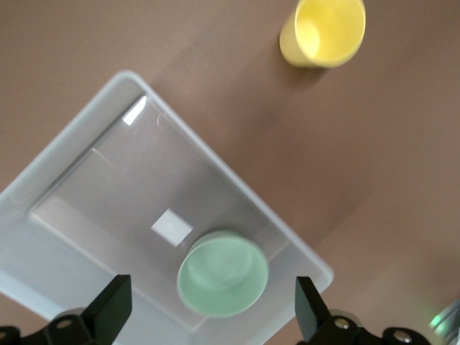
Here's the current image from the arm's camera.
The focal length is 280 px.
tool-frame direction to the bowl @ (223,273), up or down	down
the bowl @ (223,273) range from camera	417 millimeters
